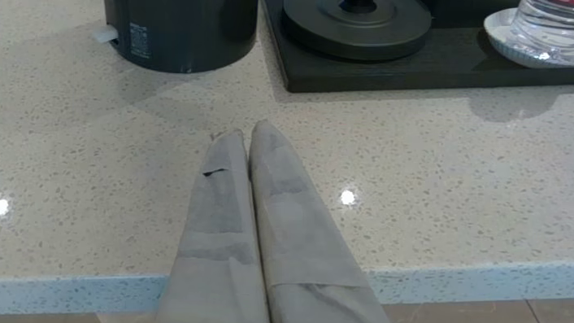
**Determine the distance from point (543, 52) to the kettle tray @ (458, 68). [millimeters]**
Roughly 67 millimeters in a straight line.

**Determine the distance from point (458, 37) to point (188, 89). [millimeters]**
Roughly 273 millimeters in a straight line.

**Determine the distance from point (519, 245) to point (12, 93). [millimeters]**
Roughly 394 millimeters in a straight line.

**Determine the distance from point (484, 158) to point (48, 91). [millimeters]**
Roughly 348 millimeters in a straight line.

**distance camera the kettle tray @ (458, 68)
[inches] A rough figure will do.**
Estimated at 20 inches.

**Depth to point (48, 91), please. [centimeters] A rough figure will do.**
About 42 centimeters from the camera.

